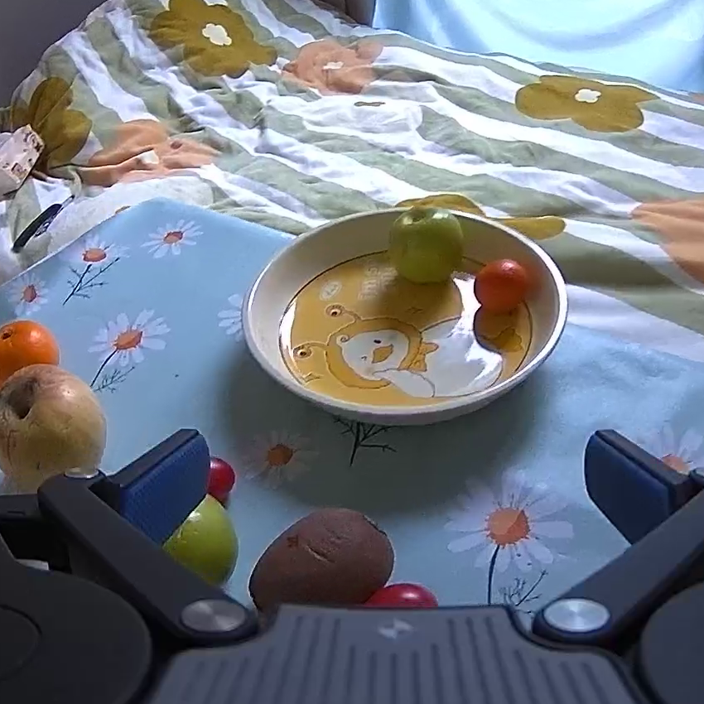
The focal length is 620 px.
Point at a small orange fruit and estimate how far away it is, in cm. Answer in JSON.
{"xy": [19, 344], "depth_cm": 35.3}
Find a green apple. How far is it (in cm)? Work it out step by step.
Position in the image: (424, 235)
Opposite edges: (423, 283), (428, 207)
Apparent size = √((428 − 423)² + (283 − 207)²) = 76 px
Real size ≈ 5.2 cm
Distance = focal length × real size ÷ apparent size = 620 × 5.2 ÷ 76 = 42.4 cm
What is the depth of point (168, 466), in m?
0.111
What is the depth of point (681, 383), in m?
0.352
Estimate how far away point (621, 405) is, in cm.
34.3
